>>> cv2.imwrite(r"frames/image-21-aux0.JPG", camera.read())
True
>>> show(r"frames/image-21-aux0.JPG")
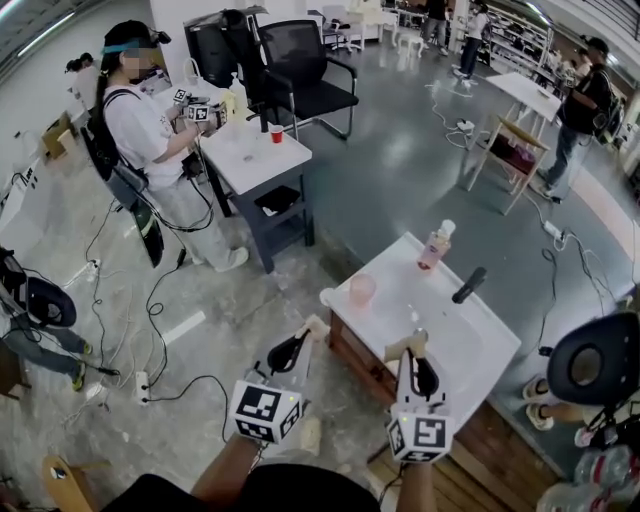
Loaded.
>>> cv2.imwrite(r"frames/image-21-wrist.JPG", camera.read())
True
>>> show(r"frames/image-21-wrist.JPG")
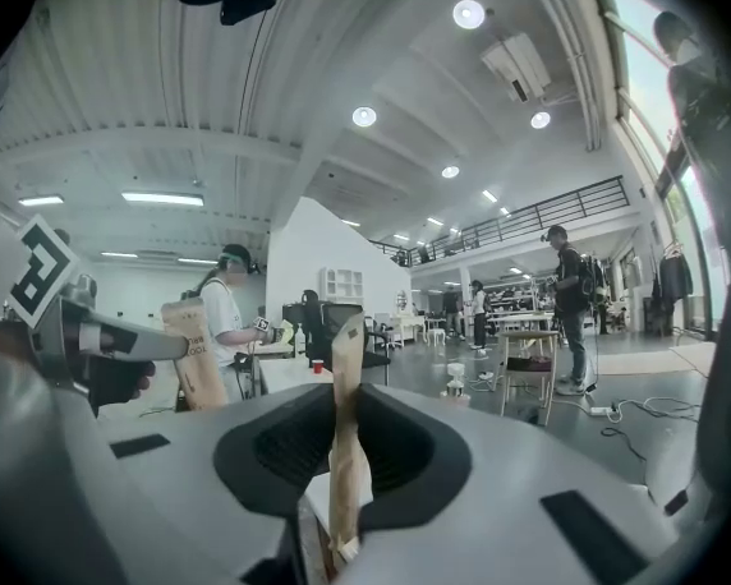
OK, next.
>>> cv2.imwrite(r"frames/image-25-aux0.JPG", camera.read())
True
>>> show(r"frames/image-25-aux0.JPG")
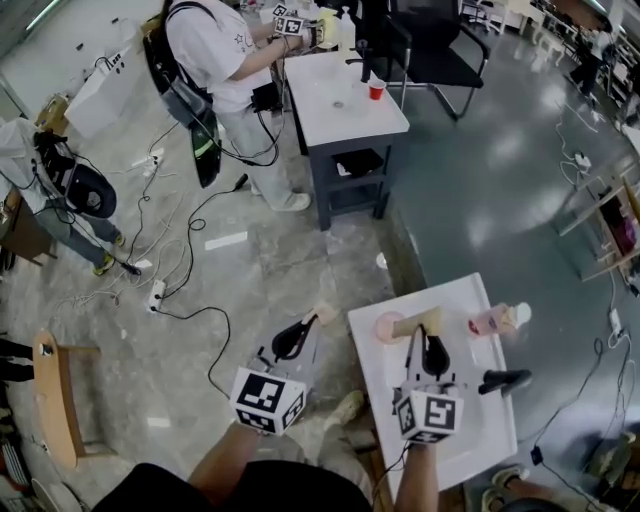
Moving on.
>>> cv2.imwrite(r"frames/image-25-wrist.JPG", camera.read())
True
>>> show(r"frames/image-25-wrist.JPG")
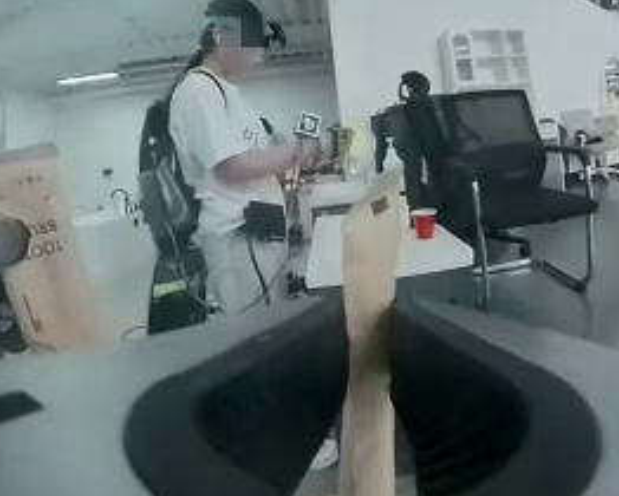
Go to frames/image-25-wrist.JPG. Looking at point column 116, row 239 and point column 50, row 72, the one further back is point column 50, row 72.
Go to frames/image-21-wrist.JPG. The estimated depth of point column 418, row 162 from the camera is 17.8 ft.
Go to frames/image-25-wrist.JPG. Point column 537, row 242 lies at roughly 6.5 ft from the camera.
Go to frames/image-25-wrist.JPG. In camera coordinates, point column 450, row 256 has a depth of 2.8 ft.
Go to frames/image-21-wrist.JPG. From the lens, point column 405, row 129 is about 14.0 ft away.
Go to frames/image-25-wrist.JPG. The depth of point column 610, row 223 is 6.5 ft.
